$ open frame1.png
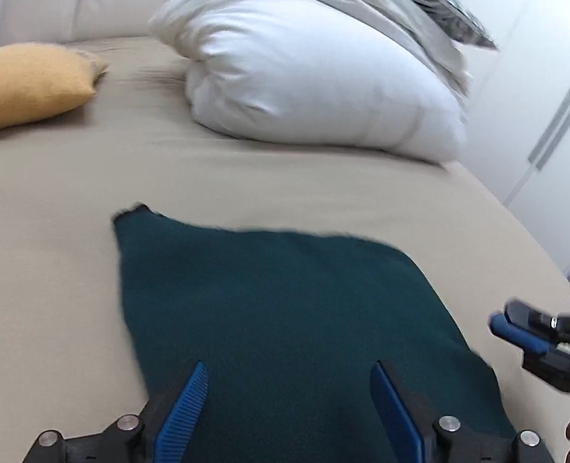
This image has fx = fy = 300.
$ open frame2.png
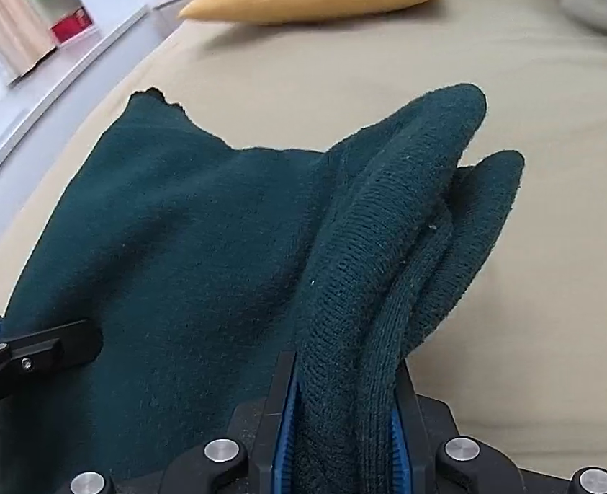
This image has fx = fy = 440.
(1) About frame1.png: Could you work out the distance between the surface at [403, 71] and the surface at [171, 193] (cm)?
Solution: The vector from the surface at [403, 71] to the surface at [171, 193] has a length of 38.2 centimetres.
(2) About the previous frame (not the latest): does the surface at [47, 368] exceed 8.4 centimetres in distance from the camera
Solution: Yep
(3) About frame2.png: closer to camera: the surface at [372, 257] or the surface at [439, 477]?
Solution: Between the surface at [372, 257] and the surface at [439, 477], the lens is nearest to the surface at [439, 477].
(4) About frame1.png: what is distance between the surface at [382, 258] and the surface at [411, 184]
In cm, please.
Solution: The segment joining the surface at [382, 258] and the surface at [411, 184] has a length of 27.5 centimetres.
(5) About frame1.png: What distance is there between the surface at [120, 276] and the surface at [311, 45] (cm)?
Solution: The surface at [120, 276] and the surface at [311, 45] are 33.7 centimetres apart.
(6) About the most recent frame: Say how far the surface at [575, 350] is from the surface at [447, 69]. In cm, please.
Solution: The surface at [447, 69] lies at a distance from the surface at [575, 350] of about 33.3 centimetres.
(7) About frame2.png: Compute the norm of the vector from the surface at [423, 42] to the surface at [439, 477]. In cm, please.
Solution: The distance separating the surface at [423, 42] and the surface at [439, 477] is roughly 52.5 centimetres.
